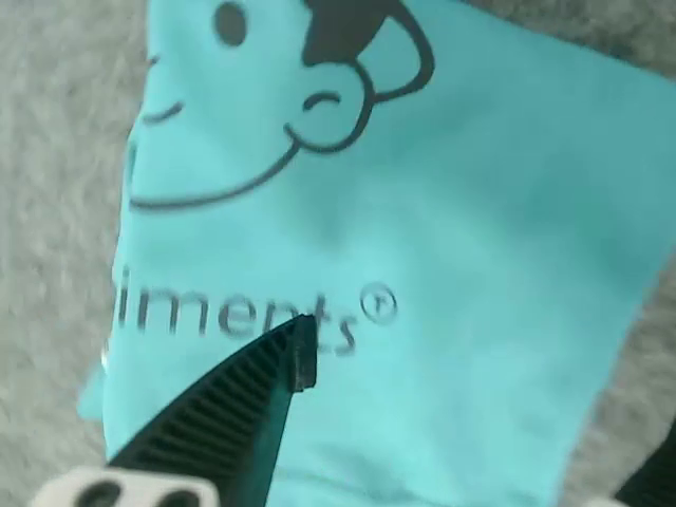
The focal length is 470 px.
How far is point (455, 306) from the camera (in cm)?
15.8
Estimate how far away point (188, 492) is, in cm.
7.5
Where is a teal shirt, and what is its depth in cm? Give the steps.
Position in the image: (444, 210)
Edges: (120, 211), (641, 301)
Span in pixels = √((641 - 120)² + (301 - 211)²) = 529 px
Actual span ≈ 17.4 cm
Distance from the camera = focal length · actual span / span in pixels = 470 · 17.4 / 529 = 15.5 cm
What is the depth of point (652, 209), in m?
0.142
